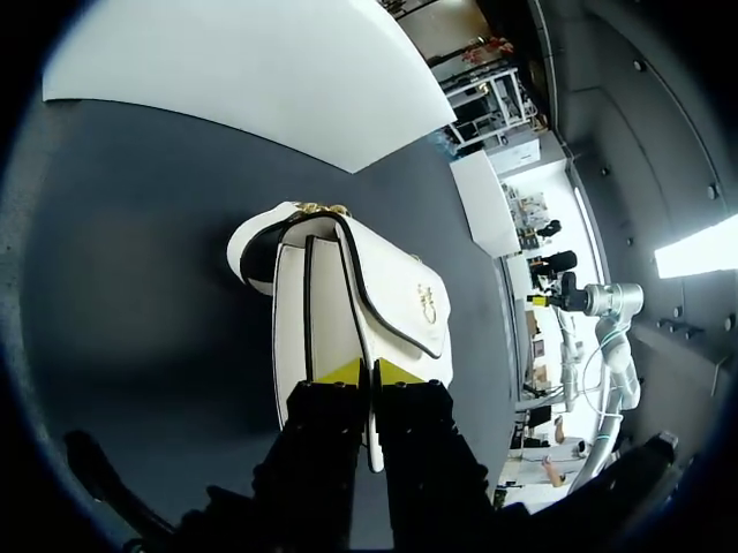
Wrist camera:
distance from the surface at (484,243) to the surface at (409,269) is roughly 696 mm
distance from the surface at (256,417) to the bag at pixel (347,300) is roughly 111 mm
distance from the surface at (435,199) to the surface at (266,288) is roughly 482 mm
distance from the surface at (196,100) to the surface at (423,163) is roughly 547 mm
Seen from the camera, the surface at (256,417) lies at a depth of 134 mm.
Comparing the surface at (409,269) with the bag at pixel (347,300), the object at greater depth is the surface at (409,269).
